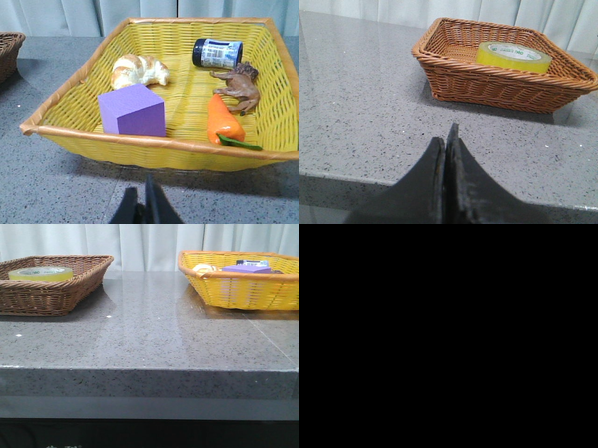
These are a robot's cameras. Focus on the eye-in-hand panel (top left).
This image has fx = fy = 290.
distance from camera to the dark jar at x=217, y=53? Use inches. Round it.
The depth is 19 in.
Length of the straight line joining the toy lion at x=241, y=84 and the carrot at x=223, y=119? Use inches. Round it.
My estimate is 5 in.
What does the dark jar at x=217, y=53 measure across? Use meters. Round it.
roughly 0.05 m
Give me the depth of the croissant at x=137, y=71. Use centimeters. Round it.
46 cm or so.
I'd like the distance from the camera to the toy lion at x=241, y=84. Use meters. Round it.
0.42 m, roughly.
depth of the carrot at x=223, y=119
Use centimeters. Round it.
33 cm, roughly.
